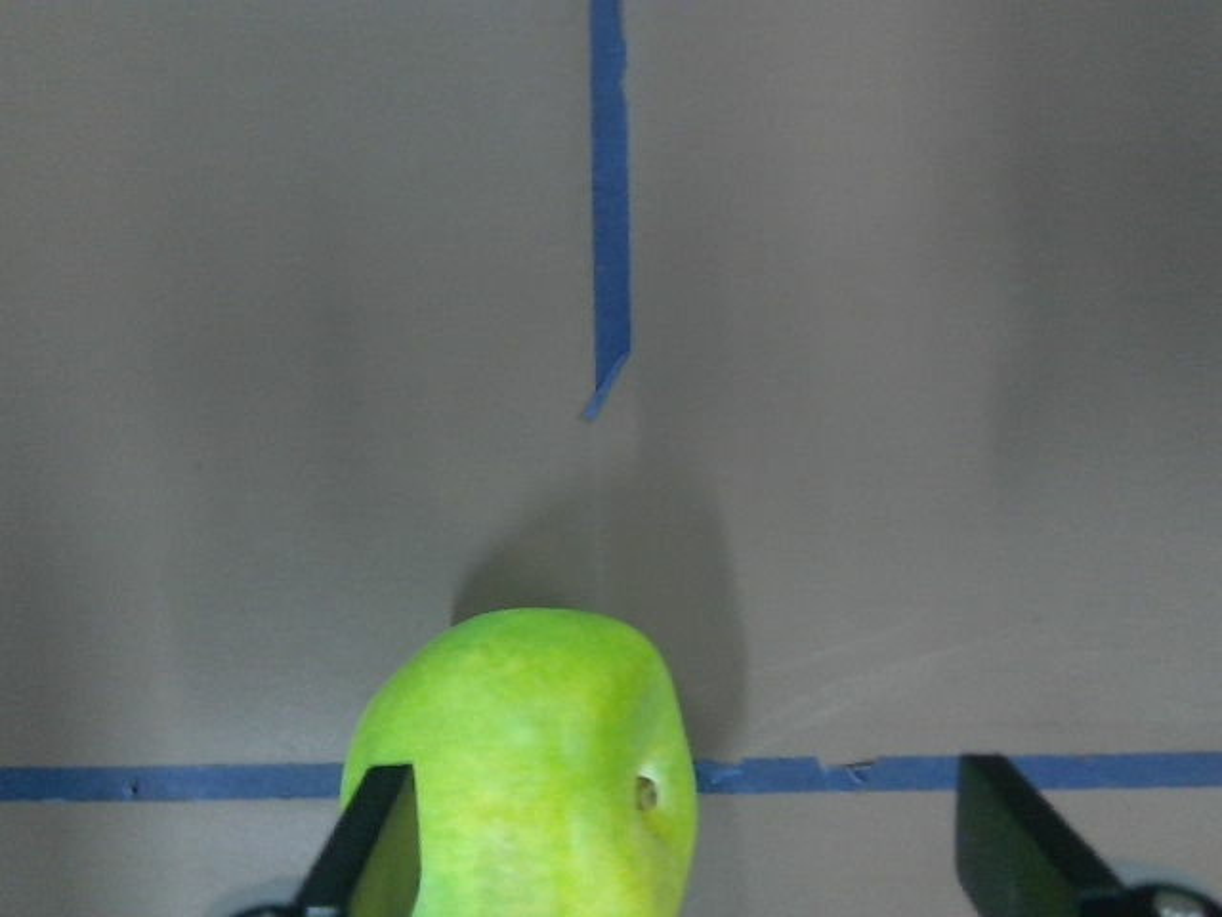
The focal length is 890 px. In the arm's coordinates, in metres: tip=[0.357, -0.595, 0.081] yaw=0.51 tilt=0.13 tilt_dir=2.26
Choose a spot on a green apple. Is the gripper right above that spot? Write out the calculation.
Green apple: at (537, 725)
Going straight down, the gripper lands at: (671, 709)
Error right in the image ~ -0.028 m
Error up in the image ~ 0.003 m
Image right, in the arm's axes = (cos(yaw), sin(yaw)) = (cos(0.51), sin(0.51)) = (0.873, 0.488)
Image up, in the arm's axes = (-sin(yaw), cos(yaw)) = (-0.488, 0.873)
Move = error right * image right + error up * image up = -0.028 * (0.873, 0.488) + 0.003 * (-0.488, 0.873) = (-0.026, -0.011) m
New position = tip + move = (0.357, -0.595) + (-0.026, -0.011) = (0.331, -0.606) m
Distance to move = sqrt((-0.026)**2 + (-0.011)**2) = 0.028 m
Lined up (within 0.02 m)? 0.028 >= 0.02, so no
